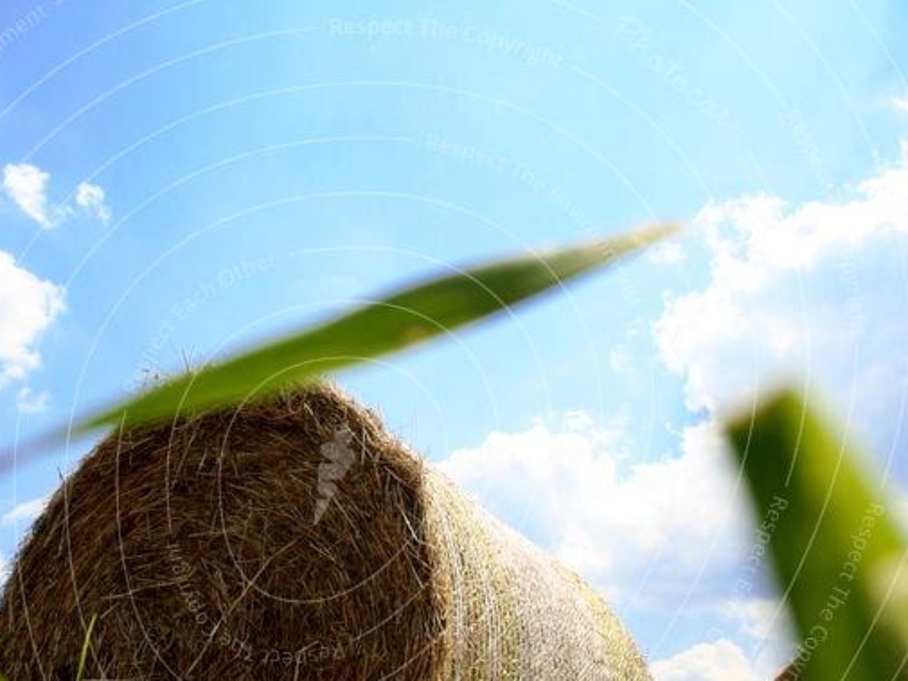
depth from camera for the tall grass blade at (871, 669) 28.0cm
